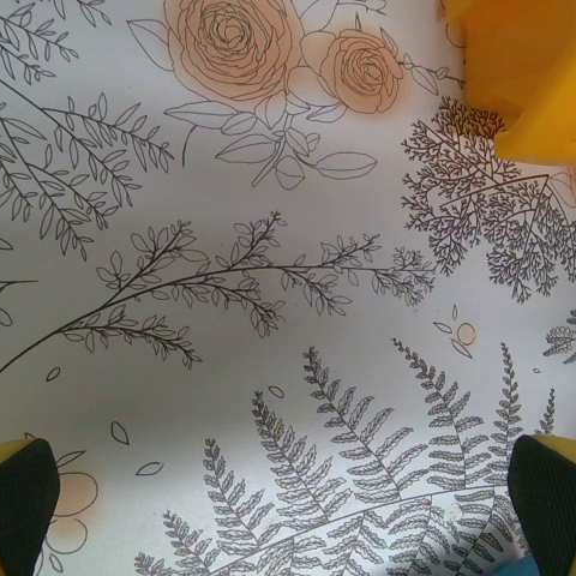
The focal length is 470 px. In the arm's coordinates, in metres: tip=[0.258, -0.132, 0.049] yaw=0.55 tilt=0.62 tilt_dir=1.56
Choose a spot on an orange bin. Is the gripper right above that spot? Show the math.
Orange bin: pixel (563, 66)
Going straight down, the gripper lands at: (234, 422)
Error right in the image ≈ 0.068 m
Error up in the image ≈ 0.086 m
Image right, in the arm's axes = (cos(yaw), sin(yaw)) = (cos(0.55), sin(0.55)) = (0.853, 0.523)
Image up, in the arm's axes = (-sin(yaw), cos(yaw)) = (-0.523, 0.853)
Move = error right * image right + error up * image up = 0.068 * (0.853, 0.523) + 0.086 * (-0.523, 0.853) = (0.013, 0.109) m
Target = tip + move = (0.258, -0.132) + (0.013, 0.109) = (0.271, -0.023) m
Length of the move = sqrt(0.013^2 + 0.109^2) = 0.110 m
Lined up (within 0.02 m)? 0.110 >= 0.02, so no
